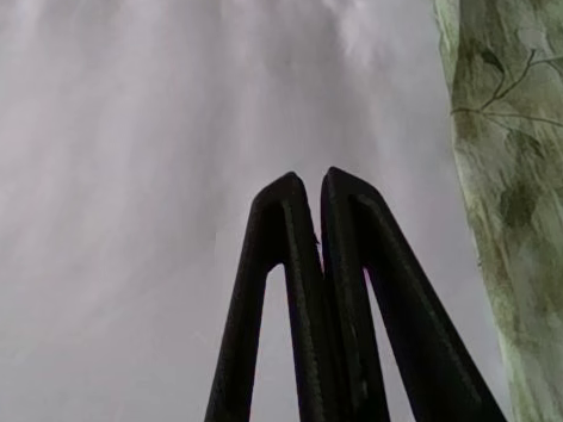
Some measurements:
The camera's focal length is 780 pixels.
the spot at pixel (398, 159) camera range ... 0.368 m
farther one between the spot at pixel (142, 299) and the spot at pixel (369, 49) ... the spot at pixel (369, 49)
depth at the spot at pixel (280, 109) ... 0.397 m
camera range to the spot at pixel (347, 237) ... 0.116 m
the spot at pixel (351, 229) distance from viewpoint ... 0.119 m
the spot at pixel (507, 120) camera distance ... 0.370 m
